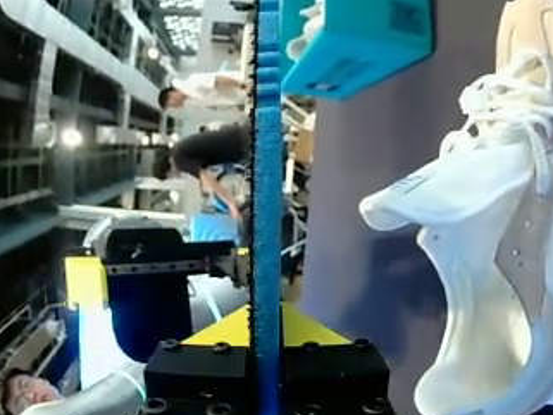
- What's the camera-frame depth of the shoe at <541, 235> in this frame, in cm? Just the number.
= 13.8
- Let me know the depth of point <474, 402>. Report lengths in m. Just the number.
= 0.159
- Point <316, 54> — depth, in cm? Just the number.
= 44.0
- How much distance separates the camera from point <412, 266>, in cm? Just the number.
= 43.2
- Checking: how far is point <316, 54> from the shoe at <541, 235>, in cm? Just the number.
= 37.8
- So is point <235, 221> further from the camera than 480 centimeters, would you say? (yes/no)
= No.
